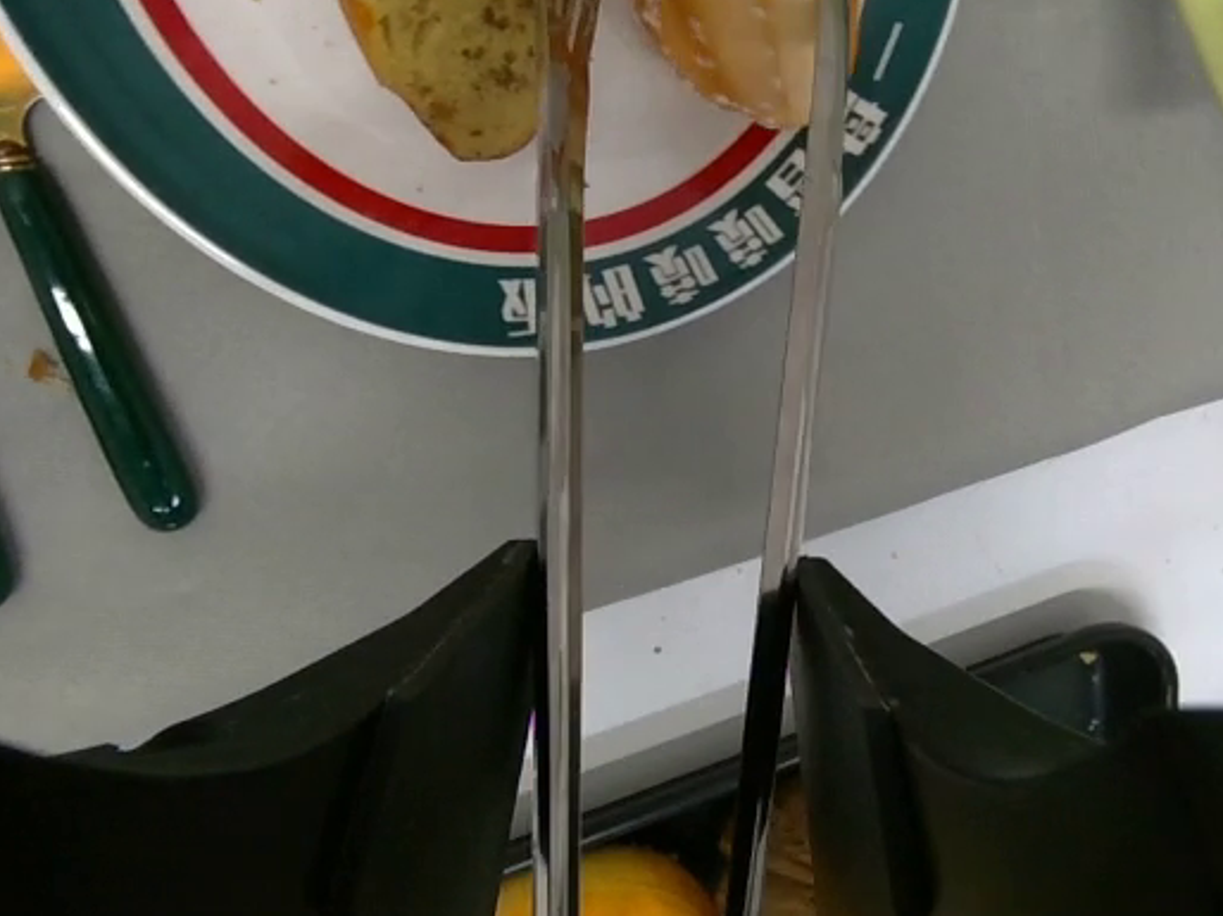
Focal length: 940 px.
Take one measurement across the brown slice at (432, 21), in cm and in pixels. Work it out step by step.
True size ≈ 3.7 cm
Endpoints: (348, 21), (534, 21)
Size in pixels = 534 − 348 = 186 px
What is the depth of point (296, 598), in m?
0.234
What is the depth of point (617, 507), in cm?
25.2
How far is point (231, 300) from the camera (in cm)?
20.7
